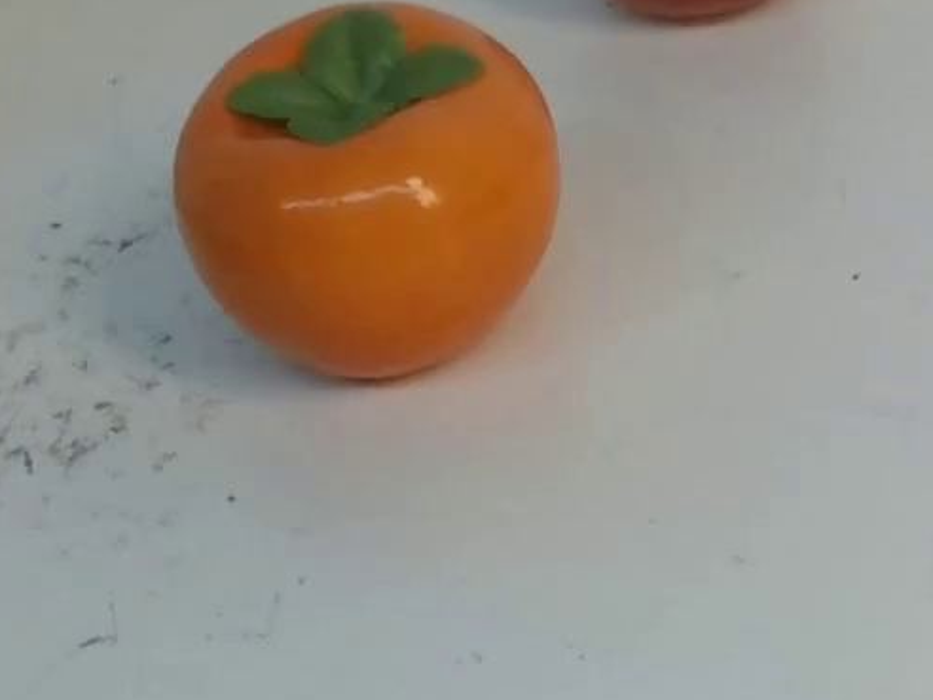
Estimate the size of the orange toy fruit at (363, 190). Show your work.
True size ≈ 8.1 cm
Endpoints: (248, 329), (491, 38)
Size in pixels = √((491 − 248)² + (329 − 38)²) = 379 px
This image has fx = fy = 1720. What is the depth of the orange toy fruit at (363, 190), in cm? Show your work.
Distance from the camera = focal length × true size / size in pixels = 1720 × 8.1 / 379 = 36.8 cm
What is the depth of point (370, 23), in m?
0.376
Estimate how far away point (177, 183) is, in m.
0.364
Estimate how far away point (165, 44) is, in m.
0.527
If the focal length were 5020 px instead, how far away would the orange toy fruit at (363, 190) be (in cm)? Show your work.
Distance from the camera = focal length × true size / size in pixels = 5020 × 8.1 / 379 = 107.3 cm
